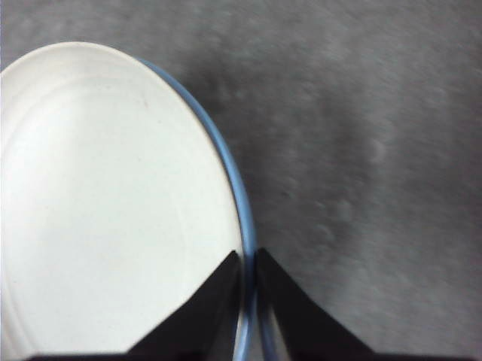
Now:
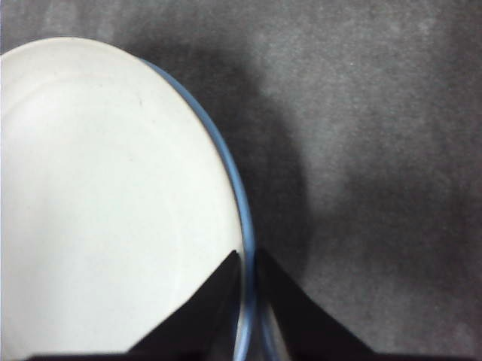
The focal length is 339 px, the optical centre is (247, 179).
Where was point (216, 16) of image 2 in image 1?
hidden
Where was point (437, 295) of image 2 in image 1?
hidden
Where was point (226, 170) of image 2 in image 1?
moved
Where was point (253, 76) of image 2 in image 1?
hidden
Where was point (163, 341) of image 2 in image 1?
on the gripper
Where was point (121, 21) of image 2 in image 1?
hidden
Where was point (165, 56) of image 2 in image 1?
hidden
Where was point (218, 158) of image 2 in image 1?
moved
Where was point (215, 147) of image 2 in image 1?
moved
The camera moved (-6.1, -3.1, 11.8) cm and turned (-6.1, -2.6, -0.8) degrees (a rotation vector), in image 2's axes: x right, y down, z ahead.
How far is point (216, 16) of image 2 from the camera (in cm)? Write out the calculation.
Same point in image 1: hidden, so can't triangulate
Depth ≈ 18.3 cm
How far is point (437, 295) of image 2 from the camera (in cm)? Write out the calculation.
Same point in image 1: hidden, so can't triangulate
Depth ≈ 12.3 cm
